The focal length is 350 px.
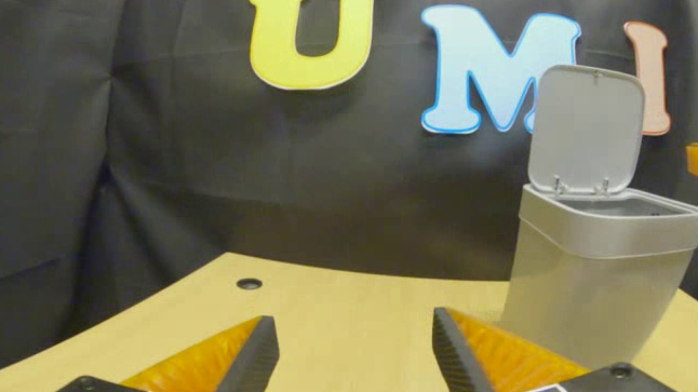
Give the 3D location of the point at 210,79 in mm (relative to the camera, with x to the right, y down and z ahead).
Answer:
(-369, -344, 812)

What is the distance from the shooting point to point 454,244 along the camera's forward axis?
0.806m

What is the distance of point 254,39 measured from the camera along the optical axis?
0.763m

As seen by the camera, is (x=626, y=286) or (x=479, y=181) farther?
(x=479, y=181)

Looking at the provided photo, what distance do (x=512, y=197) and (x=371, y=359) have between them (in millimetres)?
523

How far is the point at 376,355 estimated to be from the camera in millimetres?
515

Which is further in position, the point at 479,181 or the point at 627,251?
the point at 479,181

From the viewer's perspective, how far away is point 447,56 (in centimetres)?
69.1

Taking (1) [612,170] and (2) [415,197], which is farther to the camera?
(2) [415,197]

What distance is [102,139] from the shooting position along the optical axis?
915 millimetres

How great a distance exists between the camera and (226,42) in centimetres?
78.6

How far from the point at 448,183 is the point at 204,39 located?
771 millimetres

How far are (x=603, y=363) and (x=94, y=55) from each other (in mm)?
1469

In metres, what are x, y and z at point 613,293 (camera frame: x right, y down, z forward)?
(0.300, 0.136, 0.296)

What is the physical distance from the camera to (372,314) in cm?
65.7

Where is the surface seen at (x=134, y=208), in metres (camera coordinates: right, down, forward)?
(-0.674, 0.061, 0.940)

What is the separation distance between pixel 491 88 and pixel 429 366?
2.133 feet

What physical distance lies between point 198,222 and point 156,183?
7.50 inches

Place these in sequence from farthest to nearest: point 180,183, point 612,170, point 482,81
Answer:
point 180,183
point 482,81
point 612,170

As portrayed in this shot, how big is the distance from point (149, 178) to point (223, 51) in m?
0.474

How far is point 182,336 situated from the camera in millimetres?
502

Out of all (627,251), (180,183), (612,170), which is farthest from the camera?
(180,183)

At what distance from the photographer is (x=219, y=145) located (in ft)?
2.767
